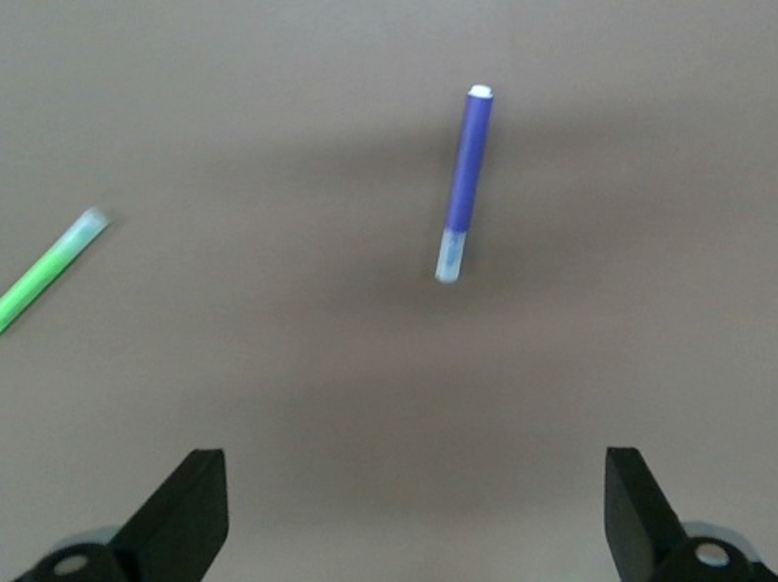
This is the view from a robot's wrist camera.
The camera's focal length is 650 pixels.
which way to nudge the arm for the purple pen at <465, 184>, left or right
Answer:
right
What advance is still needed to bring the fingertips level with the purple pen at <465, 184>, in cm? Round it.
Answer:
26
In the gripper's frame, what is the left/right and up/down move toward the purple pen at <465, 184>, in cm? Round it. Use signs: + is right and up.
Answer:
1, 6
